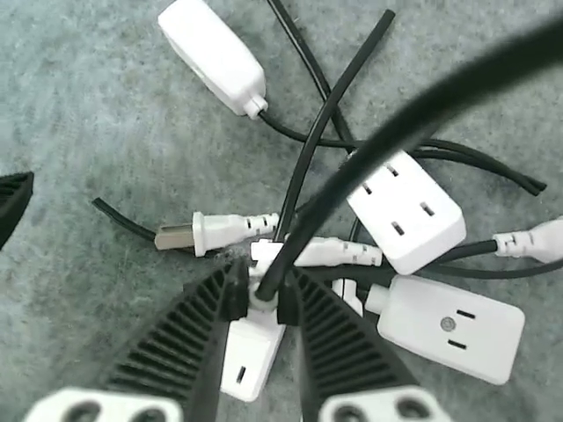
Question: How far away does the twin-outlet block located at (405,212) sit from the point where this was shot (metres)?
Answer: ~0.134 m

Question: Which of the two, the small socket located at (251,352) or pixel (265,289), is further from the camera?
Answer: the small socket located at (251,352)

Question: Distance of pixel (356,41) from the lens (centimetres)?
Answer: ~18.4 cm

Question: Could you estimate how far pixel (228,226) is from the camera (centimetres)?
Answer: ~16.0 cm

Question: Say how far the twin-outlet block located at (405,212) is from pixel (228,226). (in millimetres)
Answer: ~68 mm

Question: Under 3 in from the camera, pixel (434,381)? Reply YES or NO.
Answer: NO

